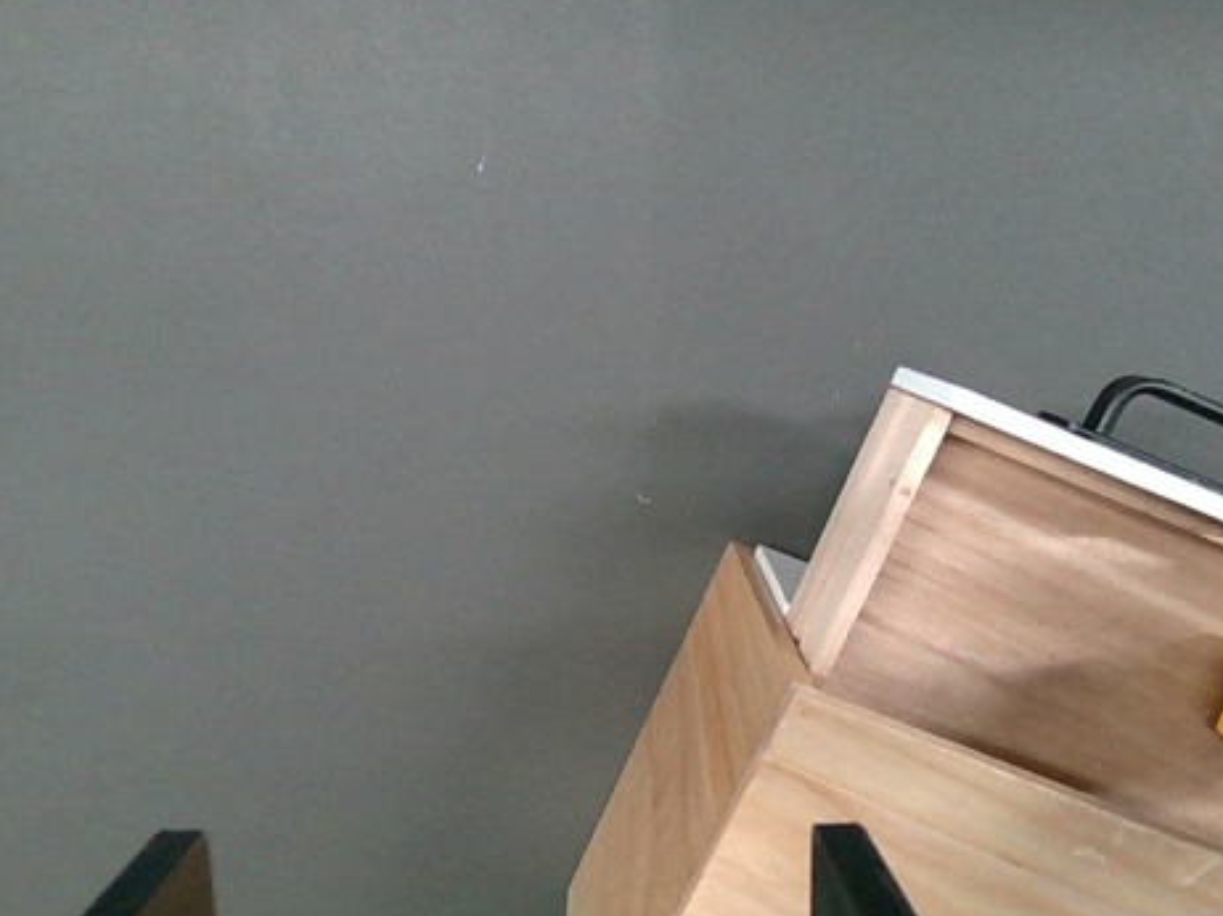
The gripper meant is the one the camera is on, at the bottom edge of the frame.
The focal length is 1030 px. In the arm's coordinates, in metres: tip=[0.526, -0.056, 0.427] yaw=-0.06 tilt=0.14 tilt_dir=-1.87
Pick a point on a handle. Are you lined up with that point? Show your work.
Handle: at (1110, 403)
Where the gripper would land: (587, 444)
Gap right in the picture ~ 0.224 m
Gap up in the picture ~ 0.040 m
Picture right, in the arm's axes = (cos(yaw), sin(yaw)) = (cos(-0.06), sin(-0.06)) = (0.998, -0.060)
Picture up, in the arm's axes = (-sin(yaw), cos(yaw)) = (0.060, 0.998)
Move = gap right * picture right + gap up * picture up = 0.224 * (0.998, -0.060) + 0.040 * (0.060, 0.998) = (0.226, 0.026) m
Goal = tip + move = (0.526, -0.056) + (0.226, 0.026) = (0.752, -0.030) m
Distance to move = sqrt(0.226**2 + 0.026**2) = 0.227 m
Lined up (within 0.02 m)? 0.227 >= 0.02, so no
